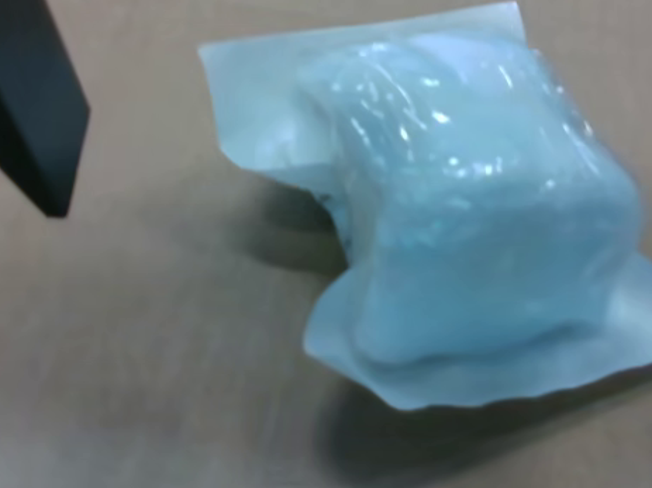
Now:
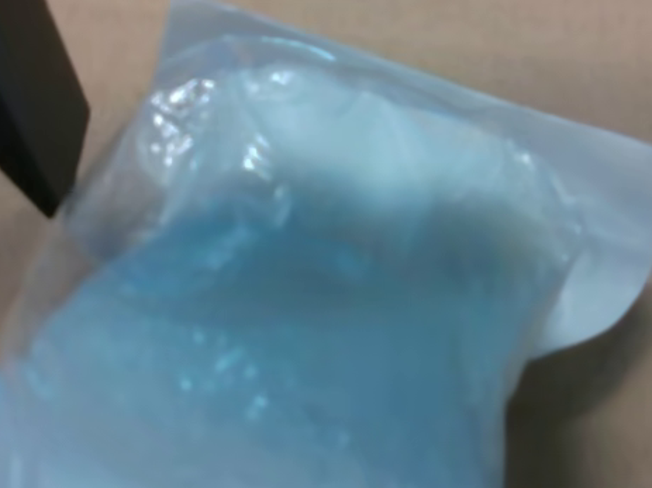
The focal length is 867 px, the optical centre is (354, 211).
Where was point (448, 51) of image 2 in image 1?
hidden
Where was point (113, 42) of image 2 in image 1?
[247, 31]
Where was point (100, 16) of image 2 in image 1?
[236, 10]
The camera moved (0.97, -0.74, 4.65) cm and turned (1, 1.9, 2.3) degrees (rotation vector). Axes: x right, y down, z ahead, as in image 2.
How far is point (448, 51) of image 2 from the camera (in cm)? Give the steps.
Match in image 1: hidden, so can't triangulate
Depth by eye ≈ 15.7 cm
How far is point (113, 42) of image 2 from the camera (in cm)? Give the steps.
Match in image 1: (247, 31)
Lens distortion: small
Corrected for the turn = (247, 31) rotated by (-1, -1.9, -2.3) degrees = (211, 51)
Shift in x = 211 - 113 = 98 px
Pixels from centre = 211 - 354 = -143 px
Depth = (focal length * move right - pixels from centre * move ahead) / shift = (867 * 0.97 - (-143) * 4.65) / 98 = (840.99 - (-664.95)) / 98 = 1505.94 / 98 = 15.4 cm
